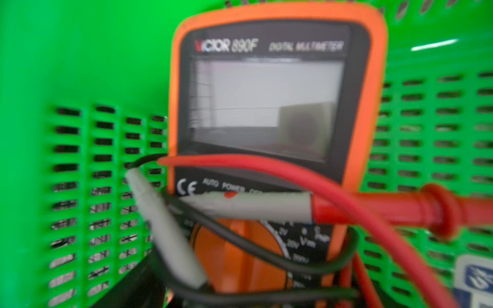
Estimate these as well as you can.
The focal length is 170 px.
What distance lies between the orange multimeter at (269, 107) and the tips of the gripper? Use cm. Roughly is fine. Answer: 7 centimeters
